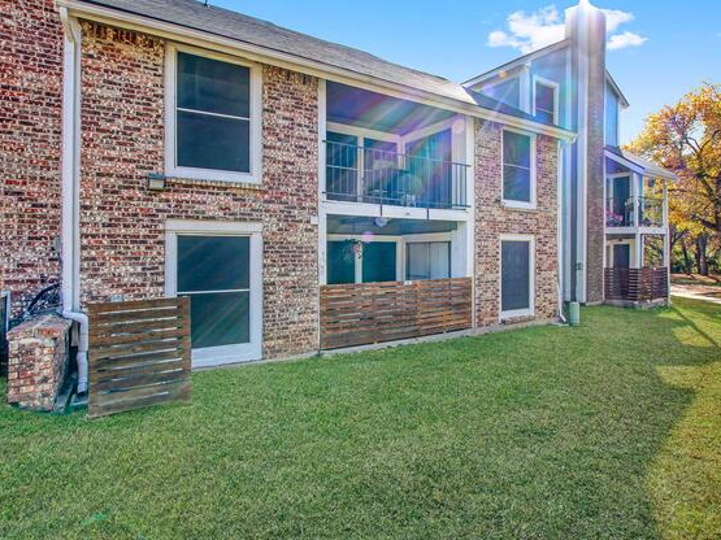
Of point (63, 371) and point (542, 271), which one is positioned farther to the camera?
point (542, 271)

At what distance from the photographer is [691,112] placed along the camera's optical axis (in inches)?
828

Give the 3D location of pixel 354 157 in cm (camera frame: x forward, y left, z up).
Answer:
(1069, 19, 299)

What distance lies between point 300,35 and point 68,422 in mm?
9453

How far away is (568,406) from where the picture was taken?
5034 millimetres

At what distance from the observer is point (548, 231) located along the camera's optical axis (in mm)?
11393

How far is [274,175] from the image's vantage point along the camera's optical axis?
6928 millimetres

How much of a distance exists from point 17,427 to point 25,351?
0.79 meters

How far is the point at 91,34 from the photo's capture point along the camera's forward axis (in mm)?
5495

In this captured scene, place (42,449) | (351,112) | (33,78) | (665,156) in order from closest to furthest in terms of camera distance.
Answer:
(42,449), (33,78), (351,112), (665,156)

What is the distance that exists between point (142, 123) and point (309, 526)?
578 cm

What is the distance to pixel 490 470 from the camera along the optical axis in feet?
11.3

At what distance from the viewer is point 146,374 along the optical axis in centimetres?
456

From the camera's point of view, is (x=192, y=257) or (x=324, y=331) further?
(x=324, y=331)

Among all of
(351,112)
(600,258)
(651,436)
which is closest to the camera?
(651,436)

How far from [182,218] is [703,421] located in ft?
23.8

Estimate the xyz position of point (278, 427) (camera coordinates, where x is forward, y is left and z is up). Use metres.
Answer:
(4.14, 0.85, -1.63)

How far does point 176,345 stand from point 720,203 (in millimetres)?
25573

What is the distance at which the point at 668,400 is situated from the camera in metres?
5.38

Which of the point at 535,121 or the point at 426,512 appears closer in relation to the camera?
the point at 426,512

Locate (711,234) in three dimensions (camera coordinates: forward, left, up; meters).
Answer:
(30.74, -25.95, 2.66)

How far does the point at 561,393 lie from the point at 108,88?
7.61 metres

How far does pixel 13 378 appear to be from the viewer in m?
4.15
